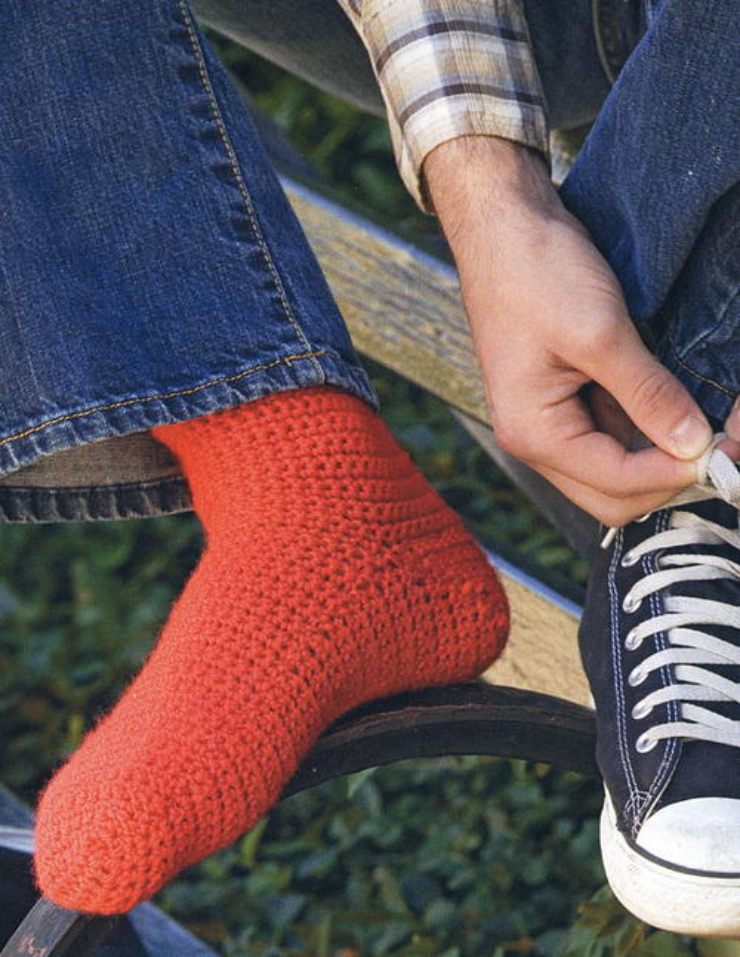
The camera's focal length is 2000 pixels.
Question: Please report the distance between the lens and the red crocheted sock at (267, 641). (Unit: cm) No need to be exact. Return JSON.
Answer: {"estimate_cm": 95}

